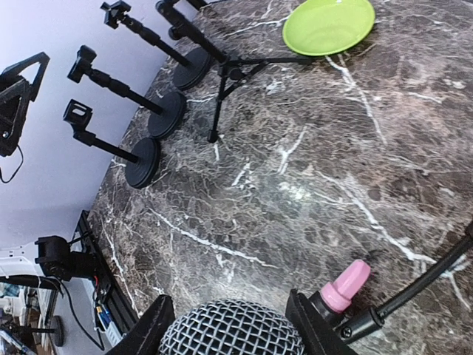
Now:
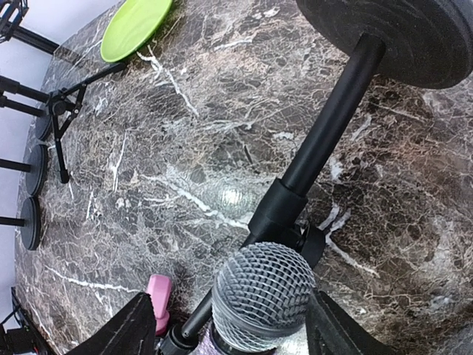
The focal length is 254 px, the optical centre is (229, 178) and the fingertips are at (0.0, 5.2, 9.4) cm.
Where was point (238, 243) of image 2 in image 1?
[391, 257]
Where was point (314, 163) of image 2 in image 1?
out of view
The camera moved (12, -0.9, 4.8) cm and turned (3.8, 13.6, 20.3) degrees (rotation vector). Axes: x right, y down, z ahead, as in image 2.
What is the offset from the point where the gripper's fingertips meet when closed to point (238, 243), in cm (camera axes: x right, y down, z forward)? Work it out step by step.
In image 1: (391, 257)
Lens distortion: too large to triangulate
Estimated depth: about 19.0 cm
Right of the camera = (x - centre x) * depth / focal length = (238 - 229) * 19.0 / 254 = 0.7 cm
Down from the camera = (y - centre y) * depth / focal length = (243 - 178) * 19.0 / 254 = 4.9 cm
From the fingertips = (right, down, depth) - fingertips = (0.7, 4.9, 19.0) - (0.0, 5.2, 9.4) = (0.7, -0.3, 9.6) cm
Would the fingertips close on that exact spot? no
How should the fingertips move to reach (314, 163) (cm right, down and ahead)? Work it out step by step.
In image 1: out of view, so can't triangulate
Estimated depth: about 12.2 cm
Right of the camera = (x - centre x) * depth / focal length = (314 - 229) * 12.2 / 254 = 4.1 cm
Down from the camera = (y - centre y) * depth / focal length = (163 - 178) * 12.2 / 254 = -0.7 cm
From the fingertips = (right, down, depth) - fingertips = (4.1, -0.7, 12.2) - (0.0, 5.2, 9.4) = (4.1, -5.9, 2.8) cm
Would the fingertips close on that exact spot? no
